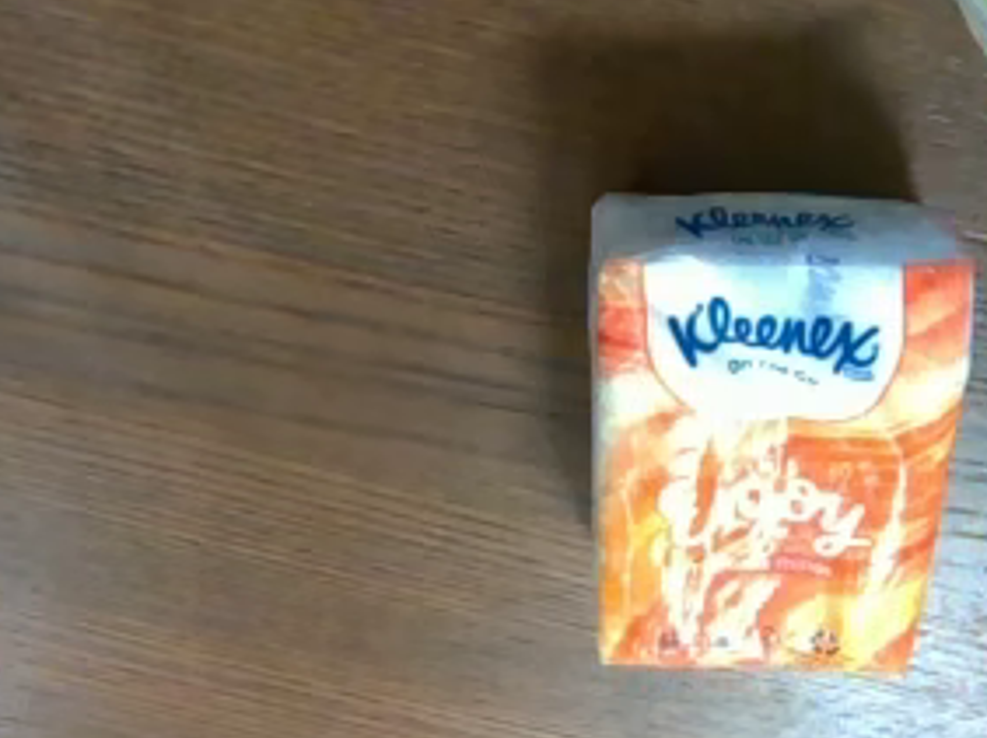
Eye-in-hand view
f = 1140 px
estimated width of the orange packet = 0.050 m
range to the orange packet = 0.155 m
the orange packet maximum length = 0.074 m
